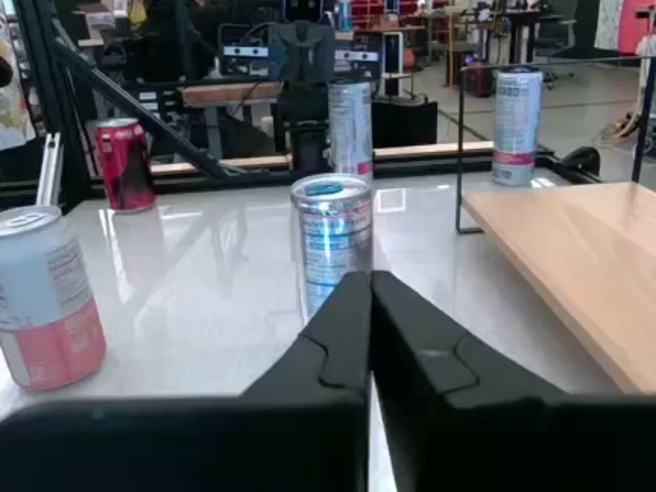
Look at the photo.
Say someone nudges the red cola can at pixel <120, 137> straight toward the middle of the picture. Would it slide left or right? Right
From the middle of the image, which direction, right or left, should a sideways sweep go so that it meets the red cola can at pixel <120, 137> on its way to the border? Left
